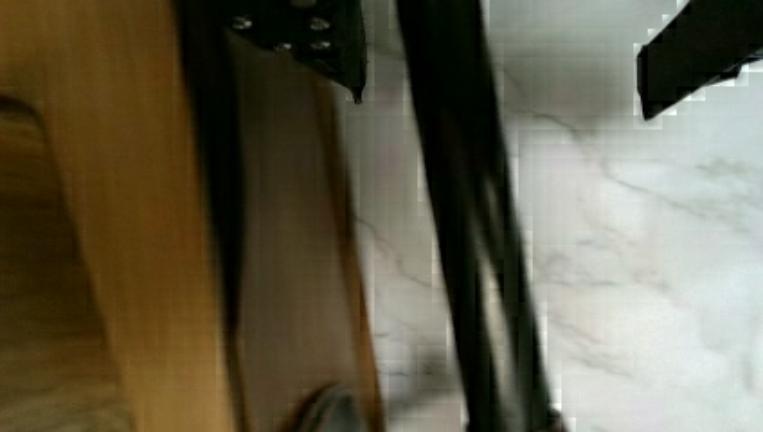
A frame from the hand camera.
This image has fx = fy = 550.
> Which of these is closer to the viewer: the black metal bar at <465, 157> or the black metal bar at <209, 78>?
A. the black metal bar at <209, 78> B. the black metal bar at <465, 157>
A.
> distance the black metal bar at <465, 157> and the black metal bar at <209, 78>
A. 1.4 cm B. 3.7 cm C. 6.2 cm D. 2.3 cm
C.
